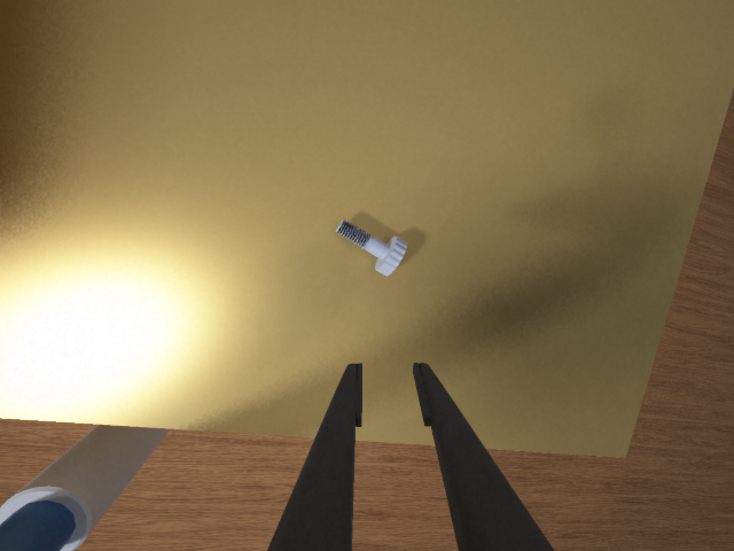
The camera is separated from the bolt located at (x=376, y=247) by 0.319 metres.
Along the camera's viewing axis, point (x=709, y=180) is 1.536 metres out.
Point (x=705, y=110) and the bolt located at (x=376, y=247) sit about 0.567 metres from each other.
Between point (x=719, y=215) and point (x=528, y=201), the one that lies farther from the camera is point (x=719, y=215).
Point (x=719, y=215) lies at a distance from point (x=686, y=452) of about 1.483 metres.
